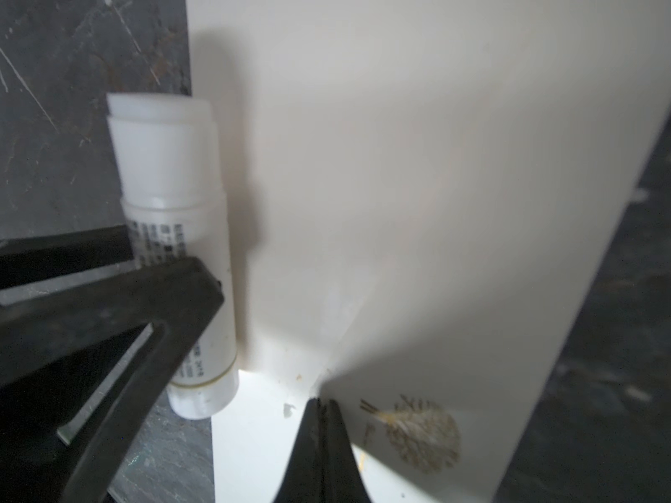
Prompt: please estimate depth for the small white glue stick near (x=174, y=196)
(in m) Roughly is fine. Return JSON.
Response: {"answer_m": 0.07}

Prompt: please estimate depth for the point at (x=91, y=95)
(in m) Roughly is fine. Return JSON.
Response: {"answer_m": 0.12}

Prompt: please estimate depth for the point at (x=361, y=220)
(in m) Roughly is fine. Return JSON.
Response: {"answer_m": 0.07}

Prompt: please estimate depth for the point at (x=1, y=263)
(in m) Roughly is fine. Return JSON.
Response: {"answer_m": 0.07}

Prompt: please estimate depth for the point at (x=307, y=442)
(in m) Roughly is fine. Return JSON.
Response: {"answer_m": 0.07}

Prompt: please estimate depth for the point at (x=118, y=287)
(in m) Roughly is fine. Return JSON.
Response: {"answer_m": 0.06}

